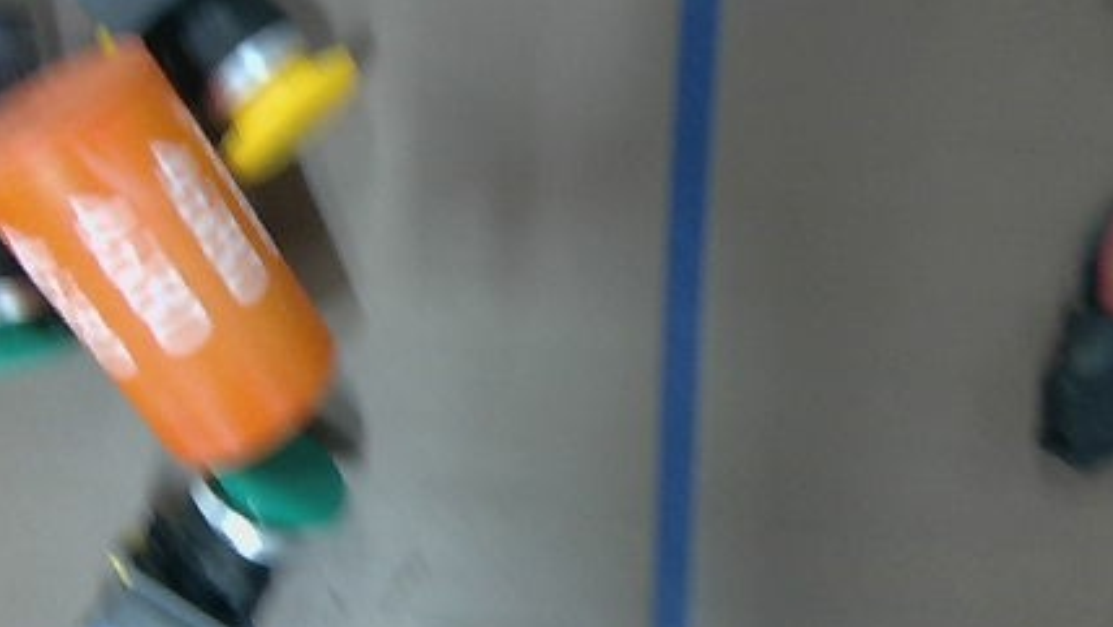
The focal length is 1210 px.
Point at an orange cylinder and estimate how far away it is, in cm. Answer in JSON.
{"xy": [87, 165], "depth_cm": 23.1}
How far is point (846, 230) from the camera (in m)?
0.302
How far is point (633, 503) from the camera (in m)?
0.312
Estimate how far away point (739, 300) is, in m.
0.305
